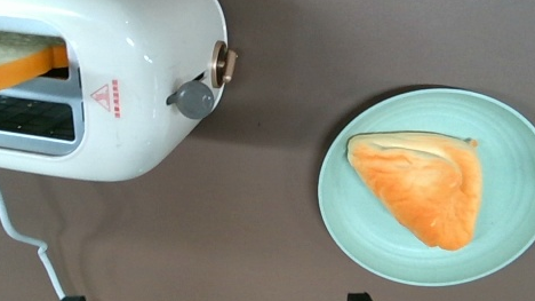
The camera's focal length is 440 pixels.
Would pulling the plate located at (520,179) to the right bring it closer to the centre of the photo?
no

Which image direction, left or right, takes a centred tool toward the plate located at (520,179)?
right

